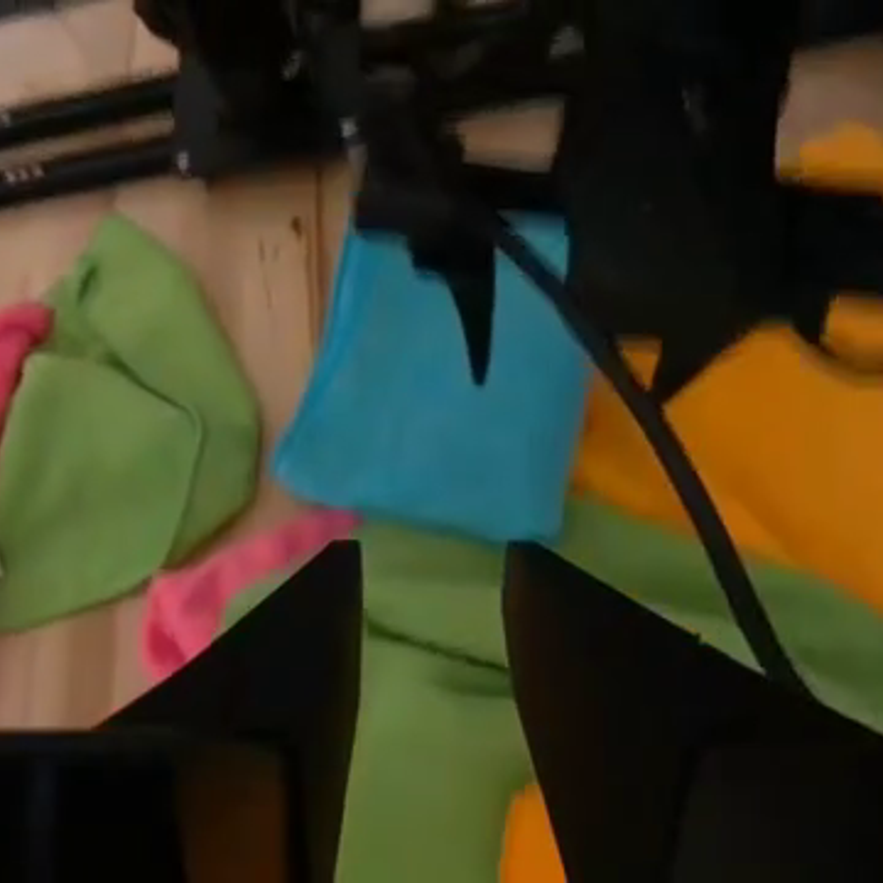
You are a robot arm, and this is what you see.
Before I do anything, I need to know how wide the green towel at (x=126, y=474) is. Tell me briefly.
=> My estimate is 142 mm.
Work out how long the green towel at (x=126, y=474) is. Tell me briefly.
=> Best guess, 208 mm.
